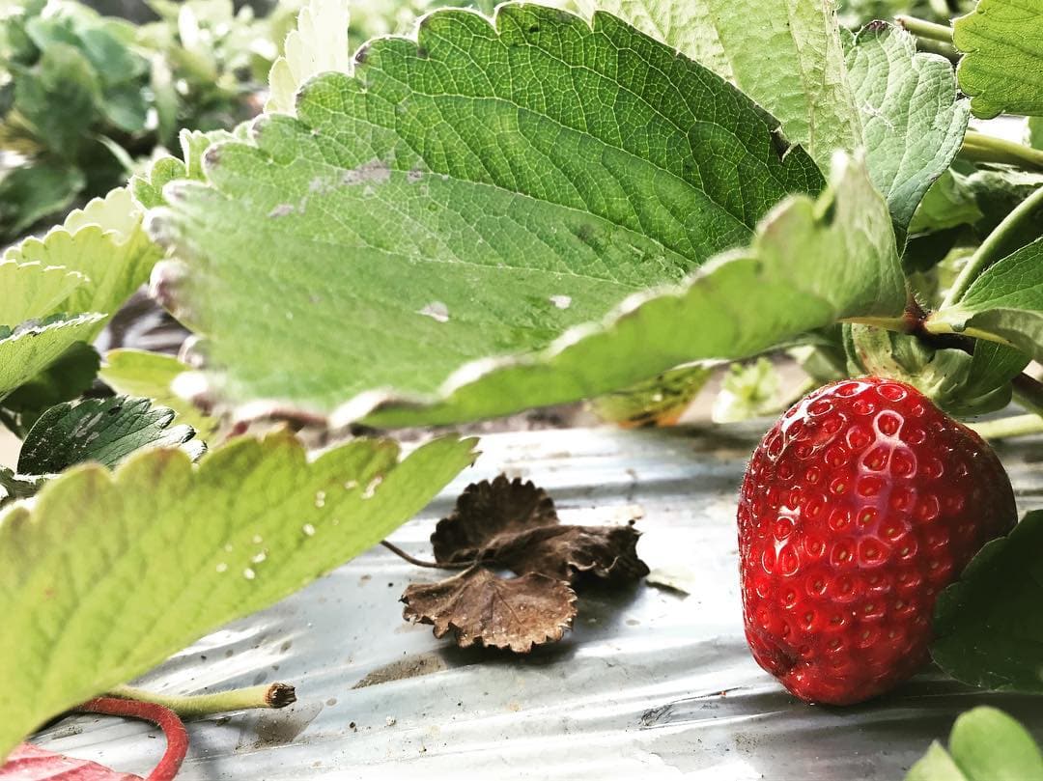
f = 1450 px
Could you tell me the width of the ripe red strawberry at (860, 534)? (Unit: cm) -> 3.0 cm
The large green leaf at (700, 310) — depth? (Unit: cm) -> 13.4 cm
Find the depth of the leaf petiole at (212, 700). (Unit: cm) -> 20.7 cm
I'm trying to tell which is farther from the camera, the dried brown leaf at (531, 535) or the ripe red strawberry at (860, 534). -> the dried brown leaf
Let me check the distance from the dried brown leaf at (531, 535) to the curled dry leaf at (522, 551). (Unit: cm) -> 0.4 cm
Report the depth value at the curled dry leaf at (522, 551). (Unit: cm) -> 24.5 cm
